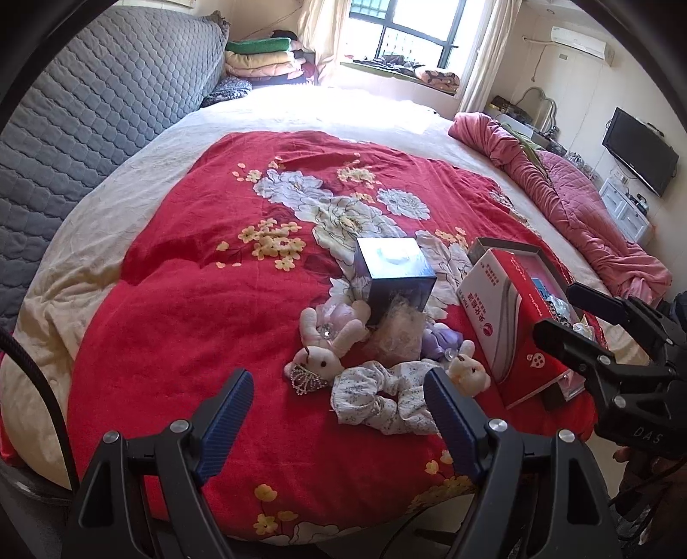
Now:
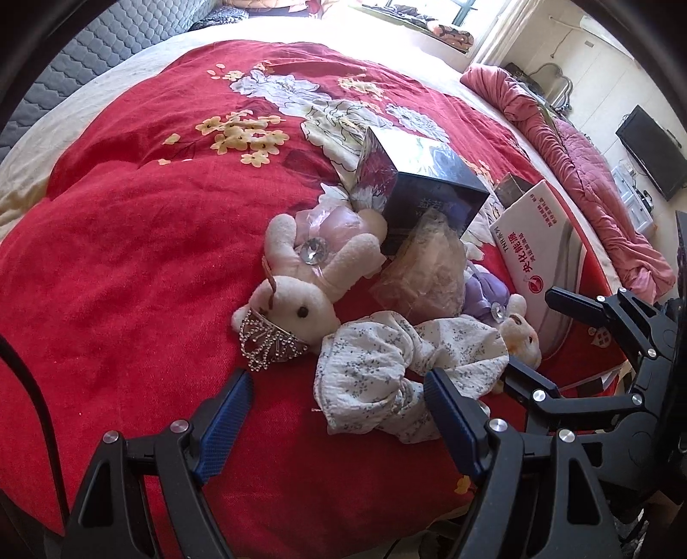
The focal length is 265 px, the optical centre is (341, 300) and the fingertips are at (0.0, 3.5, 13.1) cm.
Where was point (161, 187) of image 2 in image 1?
[227, 288]
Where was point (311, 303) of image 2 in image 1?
[328, 359]
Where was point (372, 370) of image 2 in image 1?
[359, 390]
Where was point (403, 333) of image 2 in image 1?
[377, 371]
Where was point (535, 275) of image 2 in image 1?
[487, 323]
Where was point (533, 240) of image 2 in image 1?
[484, 297]
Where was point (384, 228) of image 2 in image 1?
[368, 311]
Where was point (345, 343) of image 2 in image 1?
[346, 378]
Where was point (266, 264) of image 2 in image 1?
[302, 339]
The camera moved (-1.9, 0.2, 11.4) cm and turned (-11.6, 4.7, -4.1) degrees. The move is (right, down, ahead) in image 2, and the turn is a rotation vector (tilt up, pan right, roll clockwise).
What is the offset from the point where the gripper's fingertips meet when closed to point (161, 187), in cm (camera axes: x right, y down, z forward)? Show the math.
In image 1: (227, 288)
Lens distortion: too large to triangulate
Depth ≈ 14.3 cm
Right of the camera ≈ -12.7 cm
Down from the camera ≈ -8.0 cm
Offset = (right, down, depth) - fingertips = (-12.7, -8.0, 14.3) - (0.0, 3.5, 13.1) = (-12.7, -11.5, 1.2) cm
Would closing now pinch that exact spot? no
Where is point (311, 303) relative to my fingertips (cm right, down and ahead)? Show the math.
In image 1: (328, 359)
Lens distortion: small
Without the rotation = (328, 359) rotated by (11.6, -4.7, 4.1) degrees = (304, 303)
Shift in x = 304 - 311 = -7 px, too small to triangulate
Depth ≈ 12.0 cm
Right of the camera = (x - centre x) × depth / focal length = (311 - 341) × 12.0 / 265 = -1.4 cm
Down from the camera = (y - centre y) × depth / focal length = (303 - 300) × 12.0 / 265 = 0.1 cm
Offset = (right, down, depth) - fingertips = (-1.4, 0.1, 12.0) - (0.0, 3.5, 13.1) = (-1.4, -3.4, -1.1) cm
Would closing now pinch that exact spot? no
